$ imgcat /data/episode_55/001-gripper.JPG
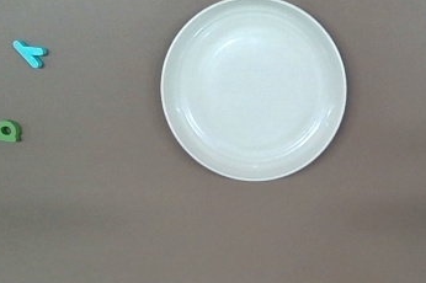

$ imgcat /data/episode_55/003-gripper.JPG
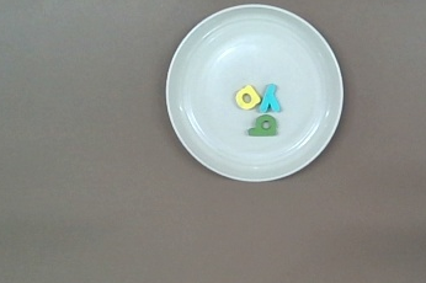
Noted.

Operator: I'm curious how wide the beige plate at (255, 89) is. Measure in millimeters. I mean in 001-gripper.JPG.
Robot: ~199 millimetres.
